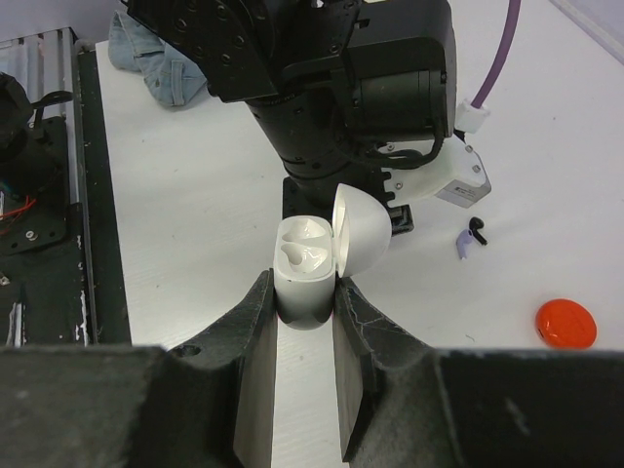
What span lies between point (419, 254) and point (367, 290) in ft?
0.226

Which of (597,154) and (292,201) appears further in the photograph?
(597,154)

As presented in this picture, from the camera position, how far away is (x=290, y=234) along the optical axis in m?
0.138

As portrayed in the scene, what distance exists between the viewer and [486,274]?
1.264ft

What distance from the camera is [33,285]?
395 millimetres

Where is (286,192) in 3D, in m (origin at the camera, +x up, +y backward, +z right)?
(0.036, -0.324, -0.022)

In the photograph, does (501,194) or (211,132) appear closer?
(501,194)

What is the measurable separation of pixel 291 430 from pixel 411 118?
27.2 cm

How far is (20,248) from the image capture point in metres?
0.410

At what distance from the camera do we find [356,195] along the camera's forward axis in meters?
0.133

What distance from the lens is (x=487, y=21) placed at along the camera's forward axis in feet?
1.905

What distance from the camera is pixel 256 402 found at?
0.270 ft

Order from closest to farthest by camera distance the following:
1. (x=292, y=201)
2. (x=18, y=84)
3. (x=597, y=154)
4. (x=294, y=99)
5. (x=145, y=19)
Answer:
1. (x=145, y=19)
2. (x=294, y=99)
3. (x=292, y=201)
4. (x=18, y=84)
5. (x=597, y=154)

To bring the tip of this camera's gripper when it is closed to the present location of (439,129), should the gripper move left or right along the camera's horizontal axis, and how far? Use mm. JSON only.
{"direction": "right", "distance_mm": 68}

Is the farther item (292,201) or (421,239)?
(421,239)

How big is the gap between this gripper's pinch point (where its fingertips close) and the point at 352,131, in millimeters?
102

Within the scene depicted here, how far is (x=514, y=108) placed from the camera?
49.3cm

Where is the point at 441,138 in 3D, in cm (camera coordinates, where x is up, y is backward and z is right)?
(5.2, -20.4, 7.0)

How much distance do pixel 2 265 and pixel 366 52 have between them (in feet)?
1.447

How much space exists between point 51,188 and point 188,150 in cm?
16.5

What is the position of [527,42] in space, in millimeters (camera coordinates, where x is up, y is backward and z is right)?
(284, -555, 319)

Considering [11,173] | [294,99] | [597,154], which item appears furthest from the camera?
[597,154]

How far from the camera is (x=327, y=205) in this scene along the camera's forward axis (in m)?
0.283

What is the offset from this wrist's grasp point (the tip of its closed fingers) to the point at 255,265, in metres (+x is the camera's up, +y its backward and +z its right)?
(-0.015, -0.251, -0.057)

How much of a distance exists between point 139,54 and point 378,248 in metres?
0.553

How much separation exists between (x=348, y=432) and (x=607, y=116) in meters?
0.573

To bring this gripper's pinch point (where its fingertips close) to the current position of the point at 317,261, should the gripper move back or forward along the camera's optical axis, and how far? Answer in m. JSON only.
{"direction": "back", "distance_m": 0.022}
